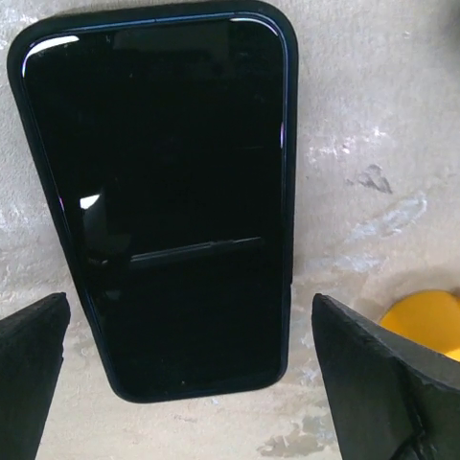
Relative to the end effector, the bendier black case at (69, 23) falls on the left.
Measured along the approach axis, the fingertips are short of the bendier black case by twenty-four millimetres.
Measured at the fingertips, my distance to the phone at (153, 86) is seventy-five millimetres.
